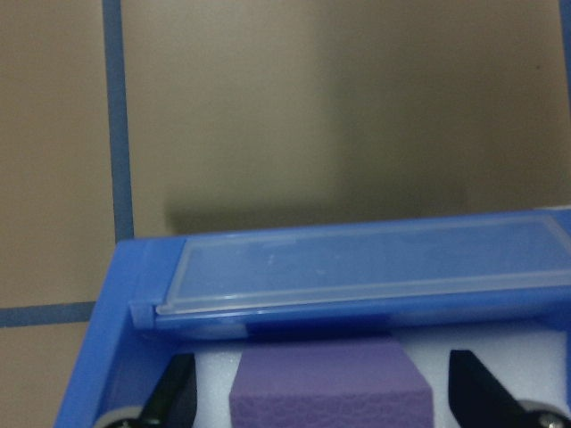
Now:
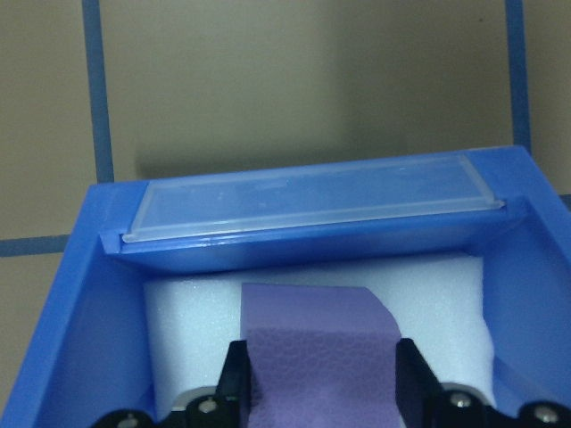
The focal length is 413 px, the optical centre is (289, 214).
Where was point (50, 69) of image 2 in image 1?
[64, 112]
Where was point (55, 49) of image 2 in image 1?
[71, 91]
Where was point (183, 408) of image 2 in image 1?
on the gripper
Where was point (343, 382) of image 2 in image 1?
out of view
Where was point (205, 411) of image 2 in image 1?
on the gripper
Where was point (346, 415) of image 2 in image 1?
out of view
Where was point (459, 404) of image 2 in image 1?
on the gripper
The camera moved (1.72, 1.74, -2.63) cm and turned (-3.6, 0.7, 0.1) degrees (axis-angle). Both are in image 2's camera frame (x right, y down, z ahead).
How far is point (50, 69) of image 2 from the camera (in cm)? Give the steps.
Same point in image 1: (64, 112)
Lens distortion: small
Corrected for the turn = (64, 112) rotated by (3.6, -0.7, -0.1) degrees = (53, 84)
Parallax in y = 84 - 69 = 15 px
Pixels from centre = 84 - 214 = -130 px
Depth = (focal length × move down - pixels from centre × move ahead) / parallax = (413 × 1.74 - (-130) × (-2.63)) / 15 = (718.62 - 341.9) / 15 = 376.72 / 15 = 25.1 cm
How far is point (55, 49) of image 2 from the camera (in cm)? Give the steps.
Same point in image 1: (71, 91)
Lens distortion: small
Corrected for the turn = (71, 91) rotated by (3.6, -0.7, -0.1) degrees = (60, 62)
Parallax in y = 62 - 49 = 13 px
Pixels from centre = 62 - 214 = -152 px
Depth = (focal length × move down - pixels from centre × move ahead) / parallax = (413 × 1.74 - (-152) × (-2.63)) / 13 = (718.62 - 399.76) / 13 = 318.86 / 13 = 24.5 cm
